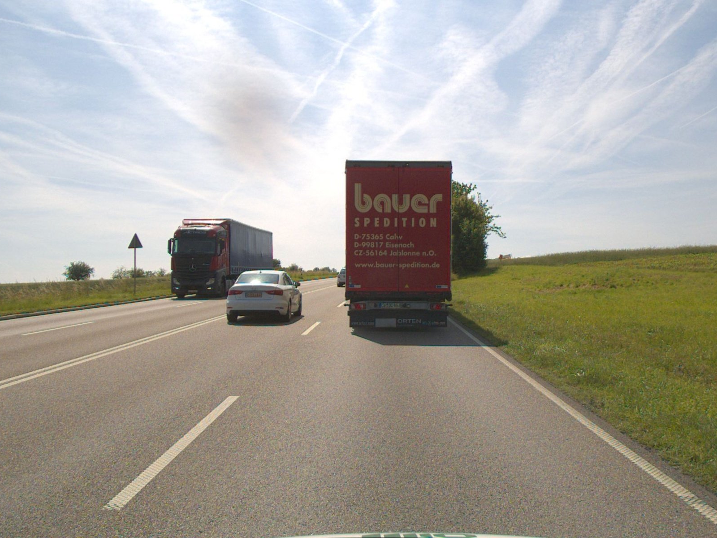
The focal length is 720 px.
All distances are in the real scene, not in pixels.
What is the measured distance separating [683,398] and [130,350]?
9.47m

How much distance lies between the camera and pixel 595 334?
16.0 meters

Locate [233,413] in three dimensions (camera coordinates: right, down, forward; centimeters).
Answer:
(-132, 145, 766)

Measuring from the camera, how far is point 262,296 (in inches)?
734

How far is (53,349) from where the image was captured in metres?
13.9

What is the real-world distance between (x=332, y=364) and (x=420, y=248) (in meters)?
6.12

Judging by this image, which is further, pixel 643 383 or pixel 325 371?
pixel 325 371

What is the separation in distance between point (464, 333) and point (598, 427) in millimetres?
9712

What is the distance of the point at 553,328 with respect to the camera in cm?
1756

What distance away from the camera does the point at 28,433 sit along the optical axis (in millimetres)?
6761

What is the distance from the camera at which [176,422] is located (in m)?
7.17

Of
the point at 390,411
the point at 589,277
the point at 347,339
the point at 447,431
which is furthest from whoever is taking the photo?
the point at 589,277

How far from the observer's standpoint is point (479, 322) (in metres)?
20.0

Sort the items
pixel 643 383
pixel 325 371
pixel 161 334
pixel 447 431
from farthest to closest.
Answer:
pixel 161 334, pixel 325 371, pixel 643 383, pixel 447 431

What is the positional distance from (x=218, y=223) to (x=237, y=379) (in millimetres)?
31431

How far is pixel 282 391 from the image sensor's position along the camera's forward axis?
29.5 ft

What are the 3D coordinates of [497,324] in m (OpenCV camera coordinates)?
(3.70, 1.41, 19.12)

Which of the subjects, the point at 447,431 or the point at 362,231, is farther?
the point at 362,231

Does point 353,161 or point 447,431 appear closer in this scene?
point 447,431

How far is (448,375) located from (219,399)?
3.43 metres

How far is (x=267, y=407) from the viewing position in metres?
7.93

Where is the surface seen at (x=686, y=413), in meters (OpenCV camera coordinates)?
(3.34, 1.40, 7.27)

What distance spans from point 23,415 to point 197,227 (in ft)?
107
